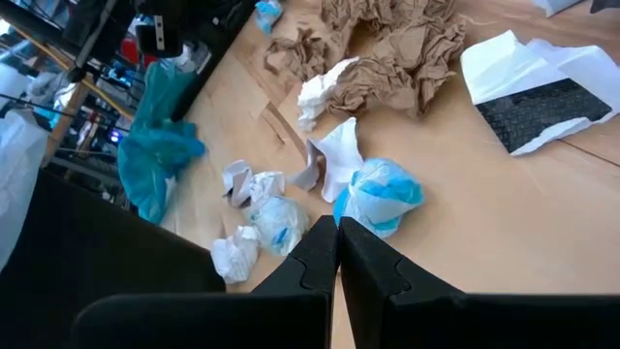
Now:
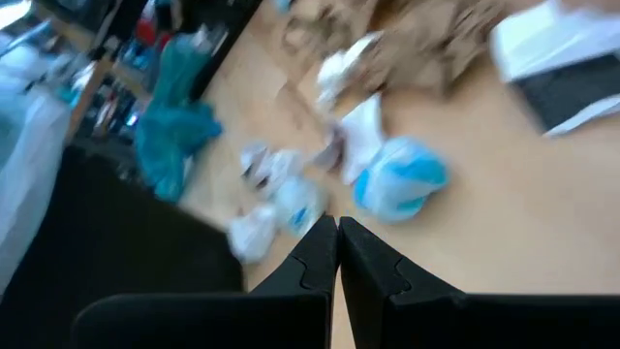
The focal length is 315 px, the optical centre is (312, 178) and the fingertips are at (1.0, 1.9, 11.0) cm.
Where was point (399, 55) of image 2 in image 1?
[376, 78]
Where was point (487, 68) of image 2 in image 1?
[457, 92]
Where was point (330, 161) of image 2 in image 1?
[311, 180]
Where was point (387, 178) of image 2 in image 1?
[365, 197]
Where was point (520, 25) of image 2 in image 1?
[483, 53]
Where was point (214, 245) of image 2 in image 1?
[198, 265]
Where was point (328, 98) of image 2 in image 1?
[308, 120]
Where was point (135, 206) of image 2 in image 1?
[115, 228]
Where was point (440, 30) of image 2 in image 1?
[413, 55]
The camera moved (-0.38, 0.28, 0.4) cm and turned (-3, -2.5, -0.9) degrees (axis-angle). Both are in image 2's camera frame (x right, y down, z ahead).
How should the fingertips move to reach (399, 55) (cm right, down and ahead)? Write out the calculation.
Match in image 1: (376, 78)
Lens distortion: small
With the camera's turn undone = (376, 78) rotated by (3, 2.5, 0.9) degrees = (394, 60)
Disparity in x = 394 - 399 = -5 px, too small to triangulate
Depth ~ 21.7 cm
Right of the camera = (x - centre x) * depth / focal length = (399 - 312) * 21.7 / 315 = 6.0 cm
Down from the camera = (y - centre y) * depth / focal length = (55 - 178) * 21.7 / 315 = -8.5 cm
Offset = (right, down, depth) - fingertips = (6.0, -8.5, 21.7) - (1.0, 1.9, 11.0) = (5.0, -10.4, 10.7) cm
Between the fingers? no
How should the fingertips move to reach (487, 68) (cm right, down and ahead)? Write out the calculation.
Match in image 1: (457, 92)
Lens distortion: small
With the camera's turn undone = (457, 92) rotated by (3, 2.5, 0.9) degrees = (478, 74)
Disparity in x = 478 - 487 = -9 px, too small to triangulate
Depth ~ 19.0 cm
Right of the camera ~ 10.7 cm
Down from the camera ~ -6.7 cm
Offset = (right, down, depth) - fingertips = (10.7, -6.7, 19.0) - (1.0, 1.9, 11.0) = (9.7, -8.6, 8.0) cm
Between the fingers? no
